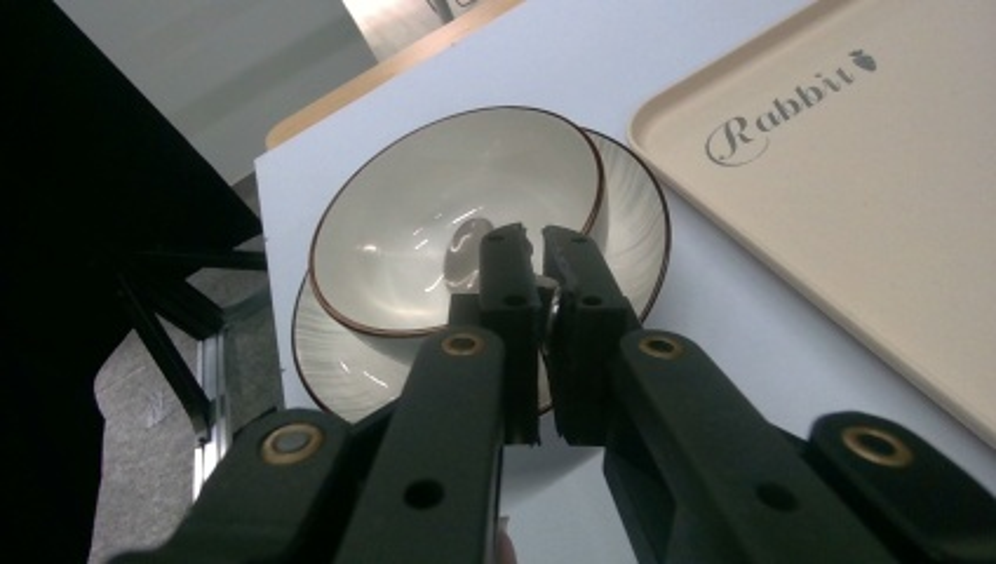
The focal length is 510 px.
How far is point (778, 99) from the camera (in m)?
0.267
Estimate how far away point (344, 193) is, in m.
0.219
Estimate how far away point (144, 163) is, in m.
1.148
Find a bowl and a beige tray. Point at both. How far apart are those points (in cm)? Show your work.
Bowl: pixel (499, 165), depth: about 22.4 cm
Beige tray: pixel (842, 179), depth: about 22.4 cm
Gap across the image: about 15.2 cm
Depth gap = 22.4 - 22.4 = 0.0 cm
Straight-line distance = sqrt(gap across the image^2 + depth gap^2) = sqrt(15.2^2 + 0.0^2) = 15.2 cm
